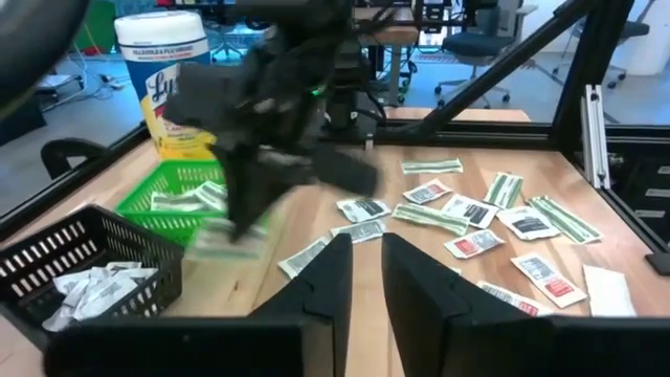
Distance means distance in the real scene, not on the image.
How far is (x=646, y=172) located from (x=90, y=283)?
76.2 centimetres

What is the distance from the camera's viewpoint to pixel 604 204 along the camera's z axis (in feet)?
1.397

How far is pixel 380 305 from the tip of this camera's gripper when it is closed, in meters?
0.218

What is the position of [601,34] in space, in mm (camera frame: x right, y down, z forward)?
(364, -217, 462)

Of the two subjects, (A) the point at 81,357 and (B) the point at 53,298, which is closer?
(A) the point at 81,357

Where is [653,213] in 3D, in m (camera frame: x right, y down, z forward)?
(0.536, 0.036, 0.568)

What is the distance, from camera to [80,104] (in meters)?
3.486

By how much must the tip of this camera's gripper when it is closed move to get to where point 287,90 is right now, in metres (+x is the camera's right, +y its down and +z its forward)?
(-0.044, -0.088, 0.122)

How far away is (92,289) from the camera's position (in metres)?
0.297

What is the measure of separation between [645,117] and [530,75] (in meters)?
1.408

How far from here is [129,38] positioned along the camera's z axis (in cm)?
42.2

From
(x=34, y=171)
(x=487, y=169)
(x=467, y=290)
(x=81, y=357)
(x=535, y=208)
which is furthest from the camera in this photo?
(x=34, y=171)

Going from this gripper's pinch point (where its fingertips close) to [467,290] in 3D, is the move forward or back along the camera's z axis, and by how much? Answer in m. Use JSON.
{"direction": "back", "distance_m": 0.042}

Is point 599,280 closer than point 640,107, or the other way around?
point 599,280

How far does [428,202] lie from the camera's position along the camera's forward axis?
1.448ft

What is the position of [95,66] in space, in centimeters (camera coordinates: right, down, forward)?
(-317.8, -165.0, 441.3)

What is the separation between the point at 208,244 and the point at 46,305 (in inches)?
7.51

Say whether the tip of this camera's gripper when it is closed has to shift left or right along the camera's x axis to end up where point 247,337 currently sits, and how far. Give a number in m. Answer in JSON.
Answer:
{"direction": "left", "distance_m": 0.019}

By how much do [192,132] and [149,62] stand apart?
103mm

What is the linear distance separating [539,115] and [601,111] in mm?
2645

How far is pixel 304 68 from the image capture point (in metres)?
0.232

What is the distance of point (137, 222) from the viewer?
1.142 feet

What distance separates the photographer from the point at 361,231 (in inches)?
15.58

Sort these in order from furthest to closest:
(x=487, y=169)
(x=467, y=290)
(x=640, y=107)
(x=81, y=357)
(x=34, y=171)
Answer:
(x=640, y=107)
(x=34, y=171)
(x=487, y=169)
(x=467, y=290)
(x=81, y=357)

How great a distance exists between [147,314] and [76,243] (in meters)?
0.138

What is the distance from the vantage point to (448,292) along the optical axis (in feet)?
0.219

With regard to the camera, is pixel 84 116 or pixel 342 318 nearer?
pixel 342 318
